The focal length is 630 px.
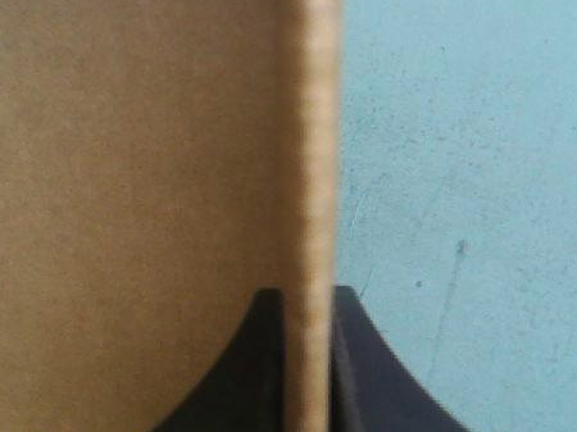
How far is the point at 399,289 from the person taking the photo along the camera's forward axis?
41.1 centimetres

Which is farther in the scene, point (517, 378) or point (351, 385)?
point (517, 378)

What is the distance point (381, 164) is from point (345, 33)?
102mm

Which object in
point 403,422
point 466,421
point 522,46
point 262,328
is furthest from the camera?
point 522,46

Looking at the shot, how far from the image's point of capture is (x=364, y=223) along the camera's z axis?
1.379ft

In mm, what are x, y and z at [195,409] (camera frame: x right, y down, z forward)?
(-11, 24, 81)

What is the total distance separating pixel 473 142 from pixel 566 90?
78 millimetres

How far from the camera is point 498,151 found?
0.43m

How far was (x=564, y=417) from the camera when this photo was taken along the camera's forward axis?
0.39 m

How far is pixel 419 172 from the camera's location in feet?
1.41

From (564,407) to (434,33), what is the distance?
10.28 inches

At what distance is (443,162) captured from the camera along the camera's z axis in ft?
1.41

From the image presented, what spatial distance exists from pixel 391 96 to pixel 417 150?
4.3 centimetres

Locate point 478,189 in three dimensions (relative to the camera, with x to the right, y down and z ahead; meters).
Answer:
(0.128, -0.018, 0.426)

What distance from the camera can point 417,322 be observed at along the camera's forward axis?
1.333 ft

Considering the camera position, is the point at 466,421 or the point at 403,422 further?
the point at 466,421

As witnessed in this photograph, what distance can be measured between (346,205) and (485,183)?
3.75 inches

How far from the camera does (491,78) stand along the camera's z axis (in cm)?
44.4

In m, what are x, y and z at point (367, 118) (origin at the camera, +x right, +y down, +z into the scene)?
(0.055, -0.068, 0.437)

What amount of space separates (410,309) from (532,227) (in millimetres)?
99

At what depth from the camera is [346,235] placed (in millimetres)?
418

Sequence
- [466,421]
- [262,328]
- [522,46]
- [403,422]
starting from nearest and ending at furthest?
[403,422] < [262,328] < [466,421] < [522,46]

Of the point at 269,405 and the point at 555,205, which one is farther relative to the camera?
the point at 555,205
